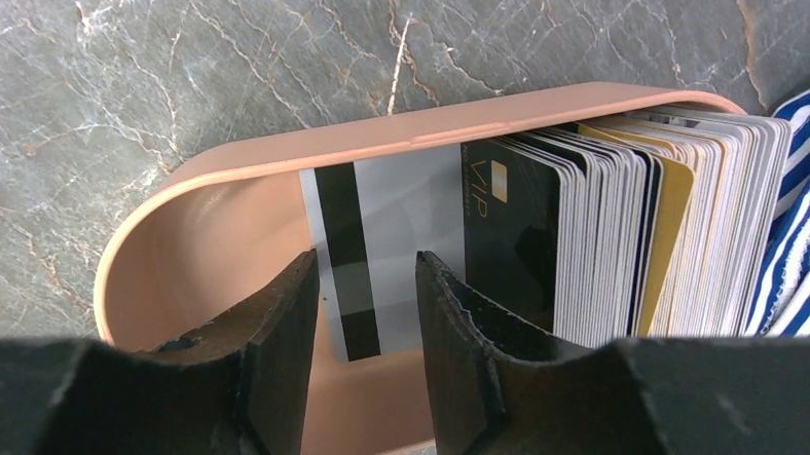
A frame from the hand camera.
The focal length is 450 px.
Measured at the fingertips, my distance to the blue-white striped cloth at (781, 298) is 162 mm.
